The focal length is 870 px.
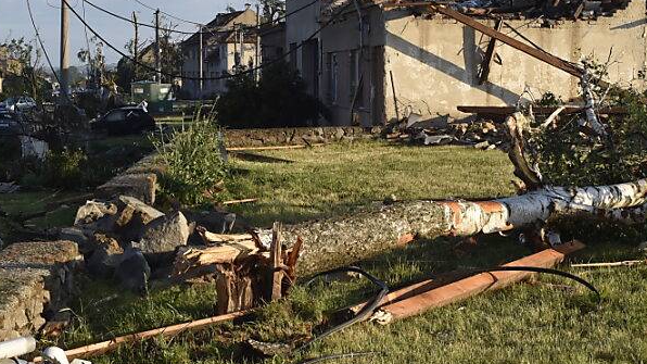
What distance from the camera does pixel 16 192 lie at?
1360 centimetres

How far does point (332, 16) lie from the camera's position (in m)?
21.0

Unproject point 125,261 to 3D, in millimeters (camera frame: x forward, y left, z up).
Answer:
(6957, 1569, -625)

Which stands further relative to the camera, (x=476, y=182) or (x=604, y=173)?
(x=476, y=182)

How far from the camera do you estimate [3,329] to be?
5035 mm

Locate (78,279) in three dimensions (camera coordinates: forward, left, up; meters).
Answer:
(6.84, 1.90, -0.76)

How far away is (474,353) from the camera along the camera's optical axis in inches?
193

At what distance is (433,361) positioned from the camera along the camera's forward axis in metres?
4.79

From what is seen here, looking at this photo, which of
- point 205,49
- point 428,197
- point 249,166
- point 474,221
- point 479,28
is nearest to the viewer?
point 474,221

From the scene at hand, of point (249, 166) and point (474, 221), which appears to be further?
point (249, 166)

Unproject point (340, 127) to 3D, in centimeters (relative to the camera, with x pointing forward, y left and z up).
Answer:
(1846, -36, 116)

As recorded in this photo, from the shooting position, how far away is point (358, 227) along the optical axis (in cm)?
678

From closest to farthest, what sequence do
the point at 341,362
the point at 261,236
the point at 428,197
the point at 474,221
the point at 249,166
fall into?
the point at 341,362
the point at 261,236
the point at 474,221
the point at 428,197
the point at 249,166

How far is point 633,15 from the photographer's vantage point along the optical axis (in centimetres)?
1930

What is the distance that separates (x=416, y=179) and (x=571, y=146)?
154 inches

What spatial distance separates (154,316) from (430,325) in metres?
1.80

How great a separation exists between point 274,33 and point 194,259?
83.6 ft

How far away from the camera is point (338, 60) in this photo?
2220 centimetres

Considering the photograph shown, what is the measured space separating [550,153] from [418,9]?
1050 centimetres

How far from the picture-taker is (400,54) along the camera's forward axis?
18.5 metres

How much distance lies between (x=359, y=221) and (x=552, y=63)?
10530mm

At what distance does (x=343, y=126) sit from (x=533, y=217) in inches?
501

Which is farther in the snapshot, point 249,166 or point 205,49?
point 205,49
